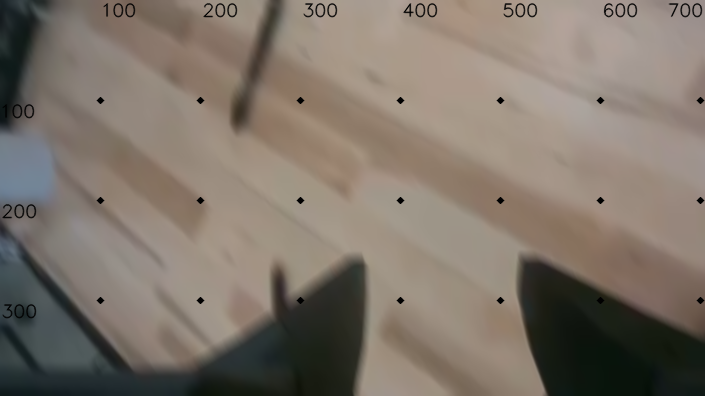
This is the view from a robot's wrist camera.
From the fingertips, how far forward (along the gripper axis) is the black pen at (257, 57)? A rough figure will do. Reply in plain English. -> 37 centimeters more.
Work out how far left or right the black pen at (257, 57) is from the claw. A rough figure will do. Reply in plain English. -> Looks like 15 centimeters left.
